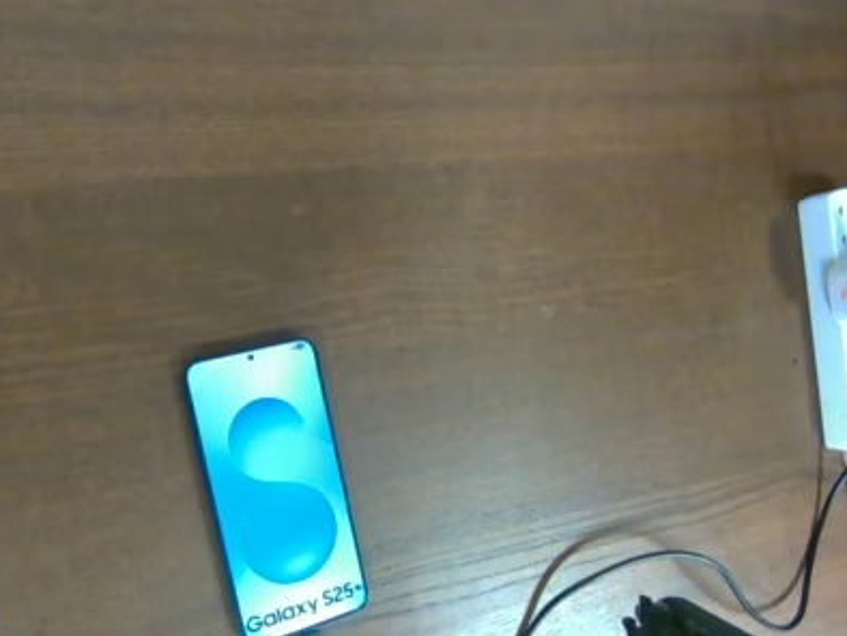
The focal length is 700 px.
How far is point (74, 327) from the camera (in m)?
0.355
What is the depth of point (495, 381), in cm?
44.7
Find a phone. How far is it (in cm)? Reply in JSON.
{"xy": [259, 398], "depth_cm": 37.7}
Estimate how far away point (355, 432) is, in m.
0.410
